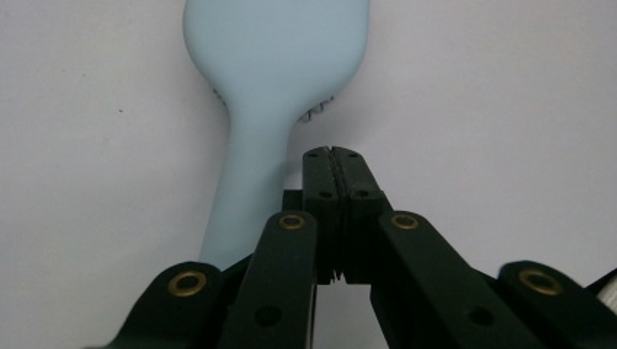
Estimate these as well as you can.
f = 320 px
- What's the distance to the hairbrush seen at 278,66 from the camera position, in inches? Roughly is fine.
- 4 in
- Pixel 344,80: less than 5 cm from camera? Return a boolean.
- false
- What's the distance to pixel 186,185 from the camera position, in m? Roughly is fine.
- 0.13 m
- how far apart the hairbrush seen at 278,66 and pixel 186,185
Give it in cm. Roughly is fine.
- 6 cm
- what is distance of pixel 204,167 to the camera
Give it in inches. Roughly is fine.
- 5 in
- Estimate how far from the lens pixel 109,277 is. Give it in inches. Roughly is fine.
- 4 in
